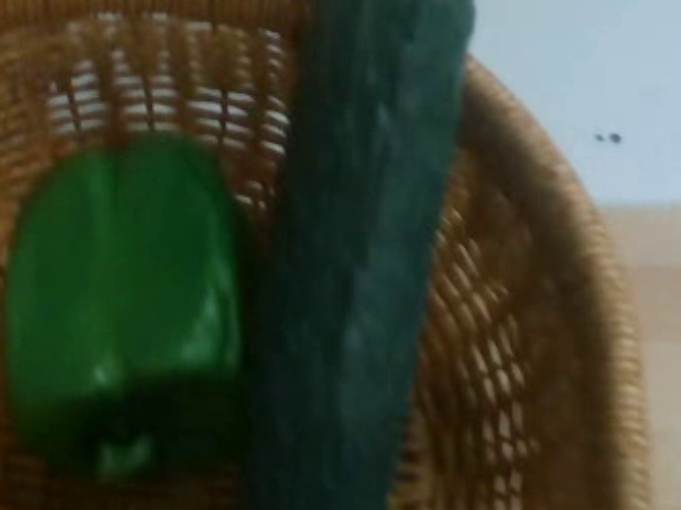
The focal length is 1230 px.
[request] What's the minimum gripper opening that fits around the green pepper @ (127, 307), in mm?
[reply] Something like 59 millimeters.
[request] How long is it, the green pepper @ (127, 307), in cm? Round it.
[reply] Approximately 8 centimeters.
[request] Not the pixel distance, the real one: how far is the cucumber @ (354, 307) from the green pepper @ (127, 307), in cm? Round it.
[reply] Best guess: 6 centimeters.
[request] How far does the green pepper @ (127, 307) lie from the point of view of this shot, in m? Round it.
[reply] Maybe 0.29 meters.
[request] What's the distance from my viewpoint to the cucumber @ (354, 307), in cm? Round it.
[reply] The cucumber @ (354, 307) sits about 26 centimeters away.
